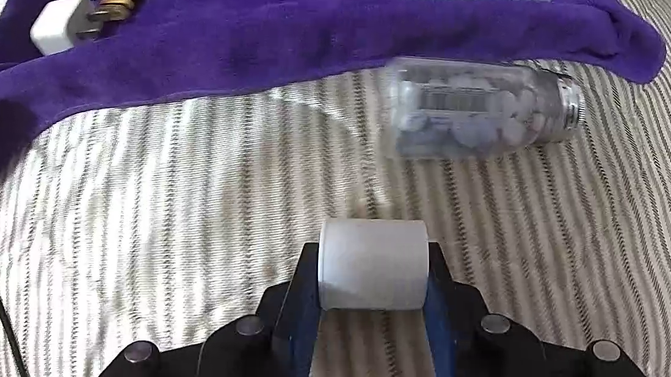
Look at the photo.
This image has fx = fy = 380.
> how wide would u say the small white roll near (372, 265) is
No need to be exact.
About 3 cm, judging by the image.
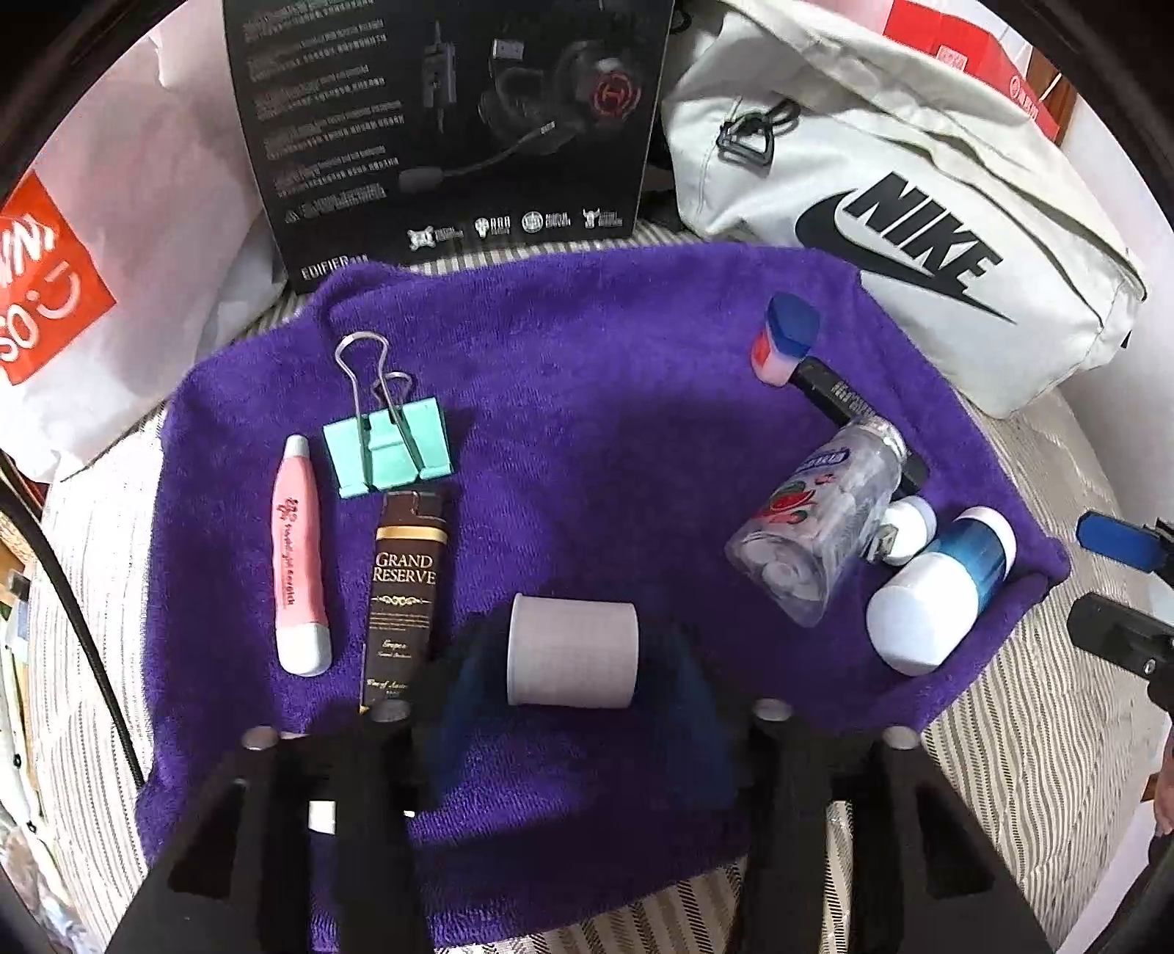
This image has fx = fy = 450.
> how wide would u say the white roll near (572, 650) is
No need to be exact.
About 3 cm, judging by the image.
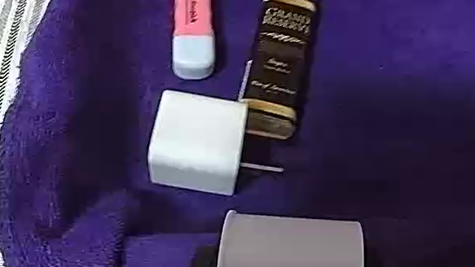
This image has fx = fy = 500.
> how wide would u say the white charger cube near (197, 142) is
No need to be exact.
About 3 cm, judging by the image.
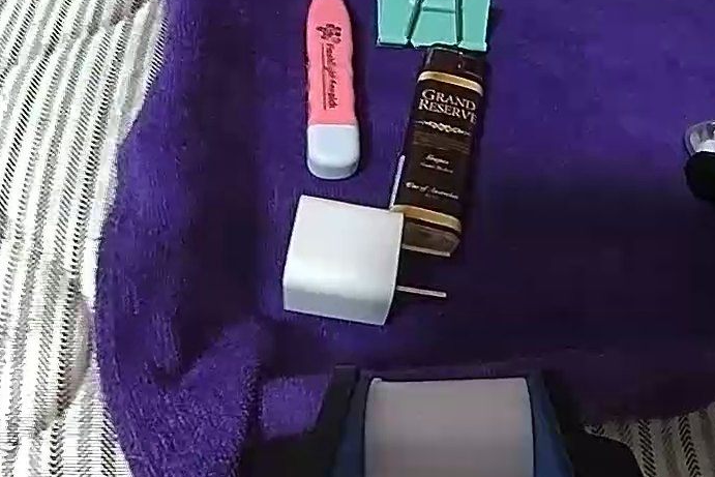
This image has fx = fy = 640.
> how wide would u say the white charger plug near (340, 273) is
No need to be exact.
About 3 cm, judging by the image.
